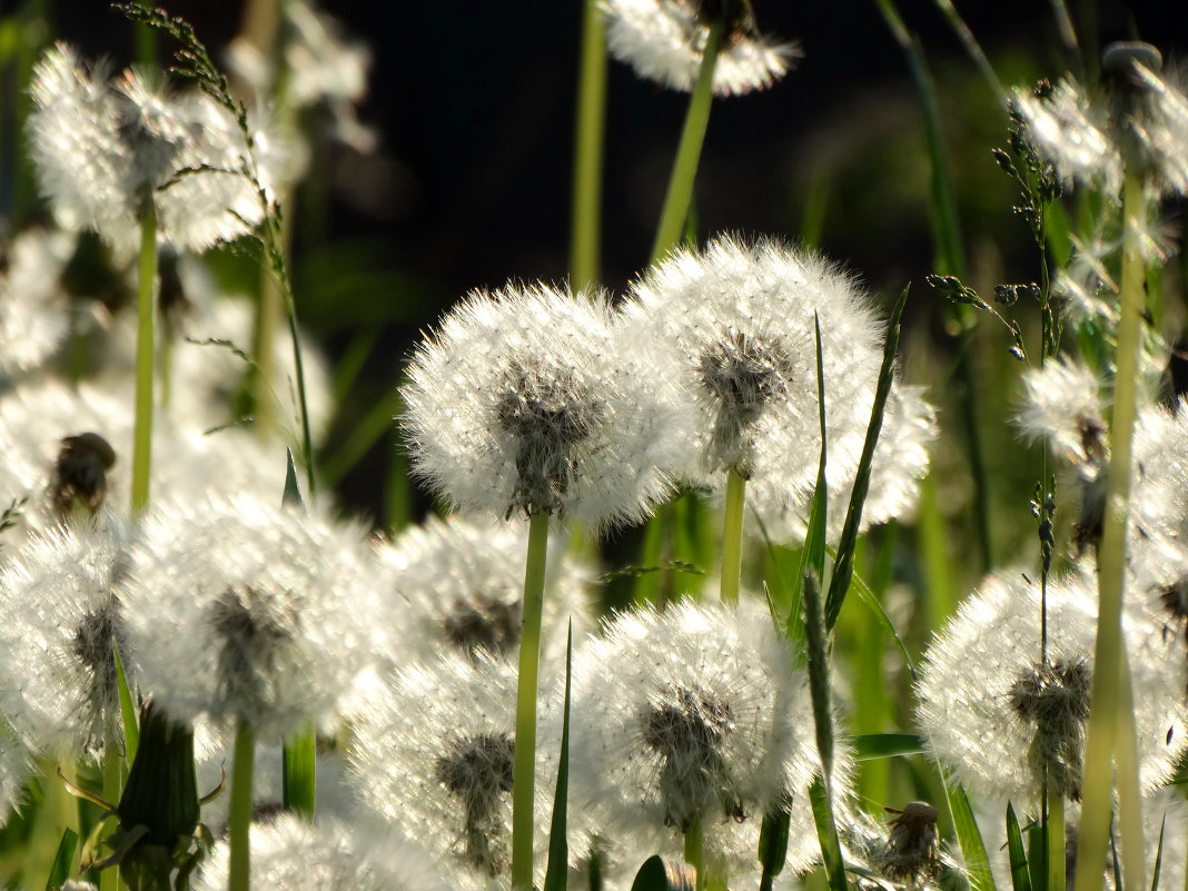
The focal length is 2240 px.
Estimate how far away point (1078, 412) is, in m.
0.378
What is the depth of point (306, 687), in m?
0.312
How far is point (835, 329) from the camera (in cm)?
38.5
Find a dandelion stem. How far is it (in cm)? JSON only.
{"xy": [144, 358], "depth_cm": 41.7}
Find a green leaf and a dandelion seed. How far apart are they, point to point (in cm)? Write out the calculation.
Green leaf: pixel (862, 471), depth ≈ 31.1 cm
Dandelion seed: pixel (536, 412), depth ≈ 35.5 cm
Offset in the image plane ≈ 4.7 cm
Depth offset = 35.5 − 31.1 = 4.4 cm
Straight-line distance = √(offset in the image plane² + depth offset²) = √(4.7² + 4.4²) = 6.4 cm
